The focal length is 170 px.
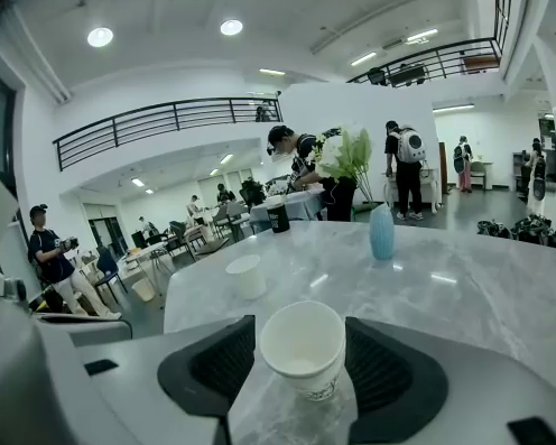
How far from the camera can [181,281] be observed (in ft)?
1.668

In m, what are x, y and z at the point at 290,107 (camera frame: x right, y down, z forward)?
(0.302, -3.278, 4.340)

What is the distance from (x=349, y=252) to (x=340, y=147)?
0.259m

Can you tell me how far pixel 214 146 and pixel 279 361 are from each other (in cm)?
495.5

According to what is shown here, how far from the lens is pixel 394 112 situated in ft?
8.208

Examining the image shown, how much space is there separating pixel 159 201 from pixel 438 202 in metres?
7.358

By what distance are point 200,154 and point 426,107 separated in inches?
207.78

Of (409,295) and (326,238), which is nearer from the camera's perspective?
(409,295)

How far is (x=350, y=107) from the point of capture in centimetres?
310.1

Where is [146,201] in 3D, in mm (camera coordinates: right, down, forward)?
(-4342, -757, 4935)

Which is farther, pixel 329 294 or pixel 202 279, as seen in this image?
pixel 202 279

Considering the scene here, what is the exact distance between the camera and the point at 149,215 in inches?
196.09

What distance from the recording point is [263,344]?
0.117 m

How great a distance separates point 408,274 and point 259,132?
16.908 ft

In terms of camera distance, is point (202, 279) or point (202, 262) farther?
point (202, 262)

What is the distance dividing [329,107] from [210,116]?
2980mm

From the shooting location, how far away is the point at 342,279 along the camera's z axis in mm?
313

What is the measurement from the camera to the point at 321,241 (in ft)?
1.738

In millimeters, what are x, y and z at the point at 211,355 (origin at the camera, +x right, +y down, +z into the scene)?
(-29, 55, 57)

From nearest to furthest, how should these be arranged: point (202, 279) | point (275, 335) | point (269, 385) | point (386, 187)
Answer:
point (275, 335) < point (269, 385) < point (202, 279) < point (386, 187)

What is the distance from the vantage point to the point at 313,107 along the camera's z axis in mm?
3789

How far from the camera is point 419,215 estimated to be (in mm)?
2095

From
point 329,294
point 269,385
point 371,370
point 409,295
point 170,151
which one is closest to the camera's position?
point 371,370
